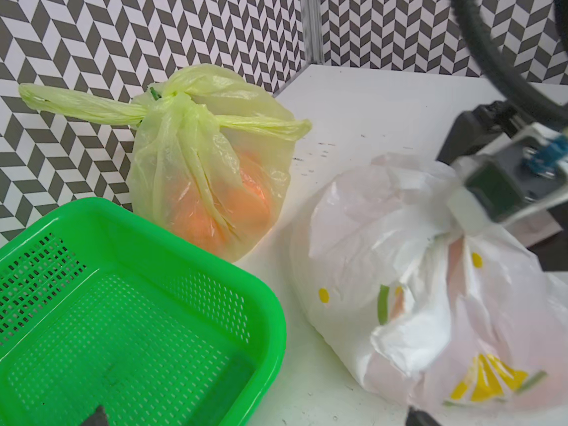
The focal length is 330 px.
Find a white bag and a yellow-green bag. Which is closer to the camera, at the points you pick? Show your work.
White bag: at (446, 320), depth ~ 23.3 cm
Yellow-green bag: at (207, 181), depth ~ 38.2 cm
Comparison: 23.3 < 38.2
Answer: white bag
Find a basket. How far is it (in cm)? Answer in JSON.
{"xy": [101, 312], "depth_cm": 43.3}
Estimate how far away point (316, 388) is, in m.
0.320
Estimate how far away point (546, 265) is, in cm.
23.9
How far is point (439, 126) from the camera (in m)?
0.521
